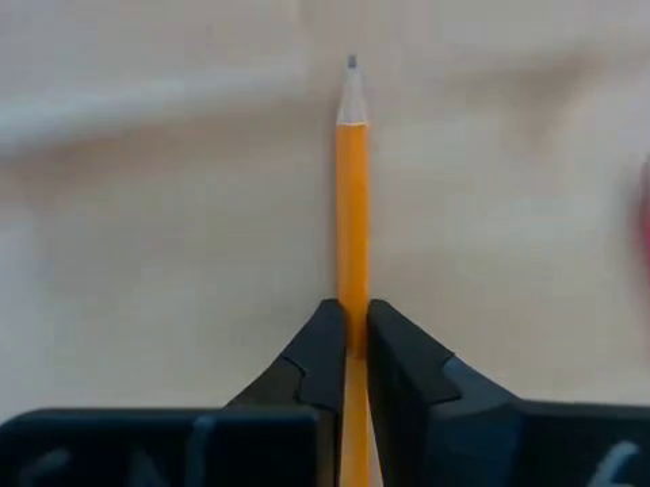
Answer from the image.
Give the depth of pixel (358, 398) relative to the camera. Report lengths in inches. 4.3 in
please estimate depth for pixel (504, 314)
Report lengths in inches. 4.6 in
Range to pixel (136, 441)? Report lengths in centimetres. 3.4 cm
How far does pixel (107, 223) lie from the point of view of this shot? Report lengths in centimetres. 9.6 cm
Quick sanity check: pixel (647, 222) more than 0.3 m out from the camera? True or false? false
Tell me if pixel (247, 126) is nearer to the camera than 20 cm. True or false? true
